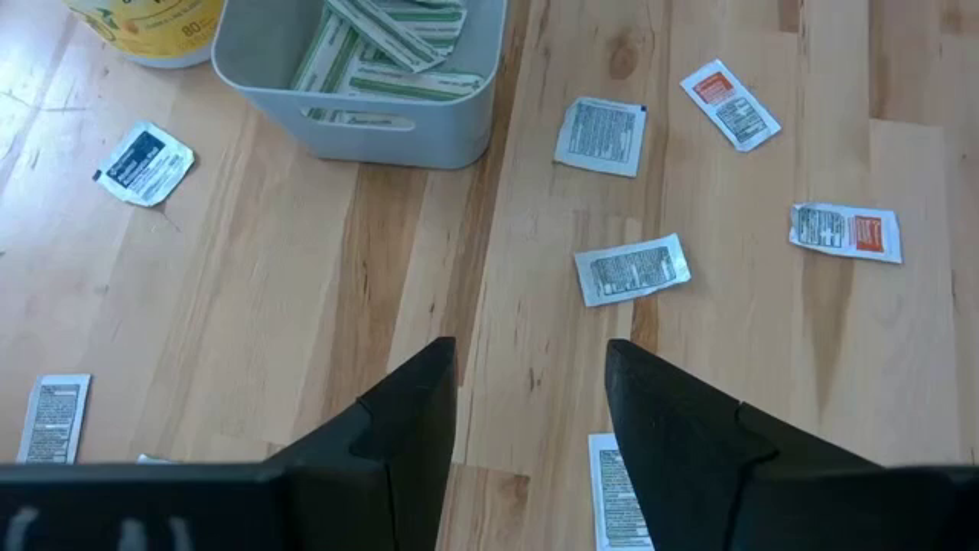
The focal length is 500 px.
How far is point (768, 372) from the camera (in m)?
0.270
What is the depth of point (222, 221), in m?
0.303
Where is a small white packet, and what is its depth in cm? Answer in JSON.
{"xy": [725, 100], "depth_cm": 31.0}
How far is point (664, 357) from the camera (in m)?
0.274
